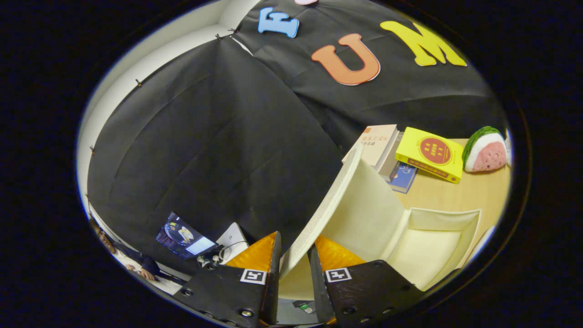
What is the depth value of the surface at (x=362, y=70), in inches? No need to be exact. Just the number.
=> 20
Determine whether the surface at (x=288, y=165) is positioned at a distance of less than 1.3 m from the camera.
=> Yes.
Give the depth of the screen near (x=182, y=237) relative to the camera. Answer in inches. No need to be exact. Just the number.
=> 19
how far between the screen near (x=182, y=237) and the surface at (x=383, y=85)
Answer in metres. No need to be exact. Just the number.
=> 1.30
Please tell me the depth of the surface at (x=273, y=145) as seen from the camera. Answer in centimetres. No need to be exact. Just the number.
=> 85
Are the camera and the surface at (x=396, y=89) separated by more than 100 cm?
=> No.
